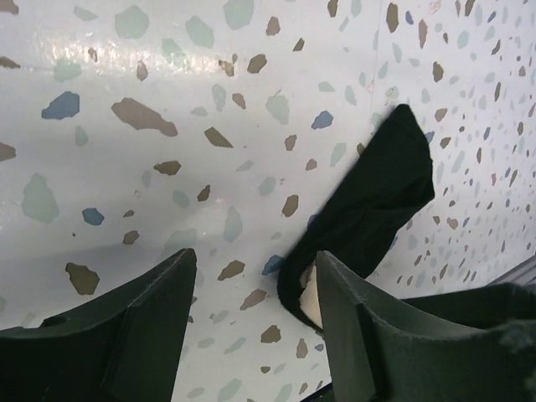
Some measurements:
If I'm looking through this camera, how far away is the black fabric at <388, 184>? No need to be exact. around 27 cm
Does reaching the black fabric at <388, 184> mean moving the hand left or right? right
